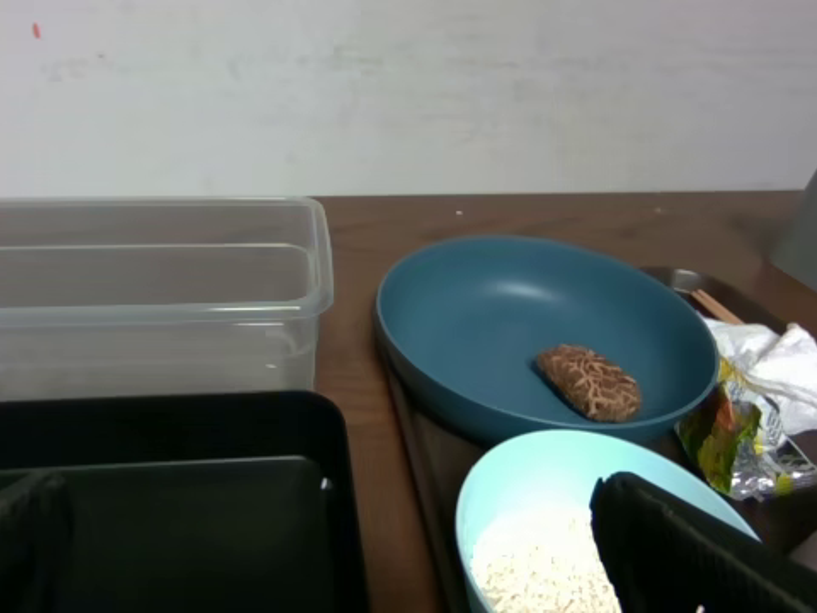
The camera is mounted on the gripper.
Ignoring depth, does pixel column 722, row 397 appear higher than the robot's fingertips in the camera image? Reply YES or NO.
YES
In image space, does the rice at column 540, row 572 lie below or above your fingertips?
below
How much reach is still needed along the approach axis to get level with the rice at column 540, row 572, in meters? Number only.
0.091
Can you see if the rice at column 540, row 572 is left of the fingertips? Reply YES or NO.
NO
